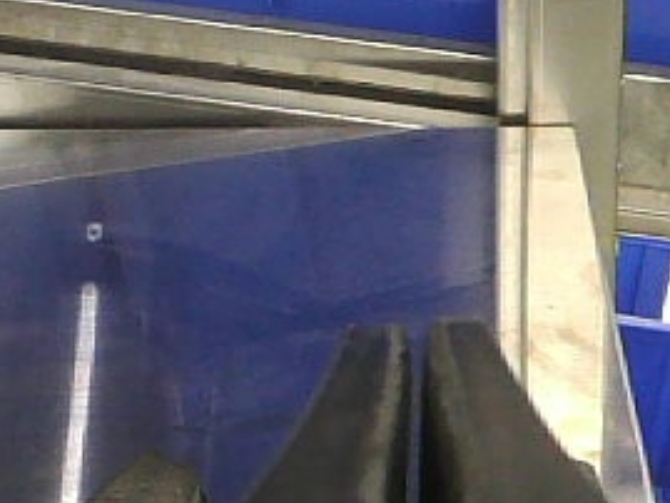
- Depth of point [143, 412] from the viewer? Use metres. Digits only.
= 0.425
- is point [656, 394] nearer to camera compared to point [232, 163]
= No
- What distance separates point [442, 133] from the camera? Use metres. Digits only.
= 0.625
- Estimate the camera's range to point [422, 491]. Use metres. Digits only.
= 0.105
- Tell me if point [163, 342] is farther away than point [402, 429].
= Yes
